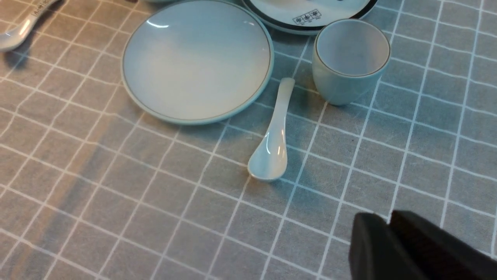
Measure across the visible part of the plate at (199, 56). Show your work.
True size: about 18.1 cm
Opposite edges: (122, 62), (273, 62)
Apparent size = 273 - 122 = 151 px
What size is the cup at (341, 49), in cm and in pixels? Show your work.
True size: about 7.8 cm
Opposite edges: (324, 27), (370, 89)
Apparent size = sqrt((370 - 324)^2 + (89 - 27)^2) = 77 px
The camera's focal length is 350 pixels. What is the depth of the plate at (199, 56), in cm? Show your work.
Depth = focal length * true size / apparent size = 350 * 18.1 / 151 = 42.0 cm
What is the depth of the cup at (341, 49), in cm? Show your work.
Depth = focal length * true size / apparent size = 350 * 7.8 / 77 = 35.5 cm
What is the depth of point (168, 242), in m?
0.35
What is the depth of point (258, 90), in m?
0.40
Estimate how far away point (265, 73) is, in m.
0.41
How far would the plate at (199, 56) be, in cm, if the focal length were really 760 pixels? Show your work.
Depth = focal length * true size / apparent size = 760 * 18.1 / 151 = 91.1 cm
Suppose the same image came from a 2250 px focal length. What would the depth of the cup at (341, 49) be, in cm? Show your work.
Depth = focal length * true size / apparent size = 2250 * 7.8 / 77 = 227.9 cm
